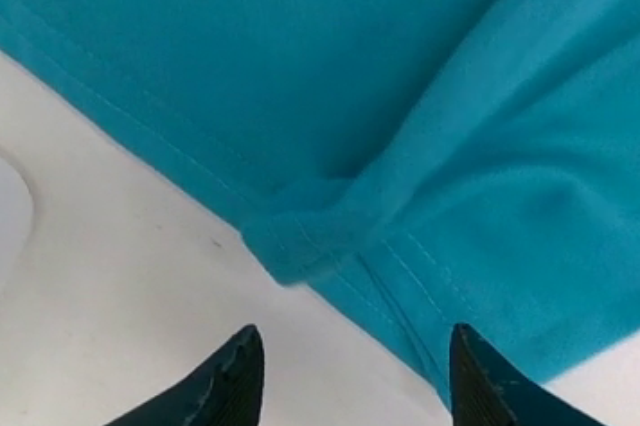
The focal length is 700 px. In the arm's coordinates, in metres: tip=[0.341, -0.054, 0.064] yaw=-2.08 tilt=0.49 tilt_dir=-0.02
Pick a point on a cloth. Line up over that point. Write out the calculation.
Cloth: pixel (506, 76)
Going straight down, the gripper lands at: (398, 243)
Gap right in the image ≈ 0.026 m
Gap up in the image ≈ 0.049 m
Image right, in the arm's axes = (cos(yaw), sin(yaw)) = (cos(-2.08), sin(-2.08)) = (-0.487, -0.873)
Image up, in the arm's axes = (-sin(yaw), cos(yaw)) = (0.873, -0.487)
Move = gap right × image right + gap up × image up = 0.026 × (-0.487, -0.873) + 0.049 × (0.873, -0.487) = (0.030, -0.047) m
New position = tip + move = (0.341, -0.054) + (0.030, -0.047) = (0.371, -0.101) m
Length of the move = √(0.030² + (-0.047)²) = 0.056 m
Lined up before the move (within 0.02 m)? 0.056 ≥ 0.02, so no
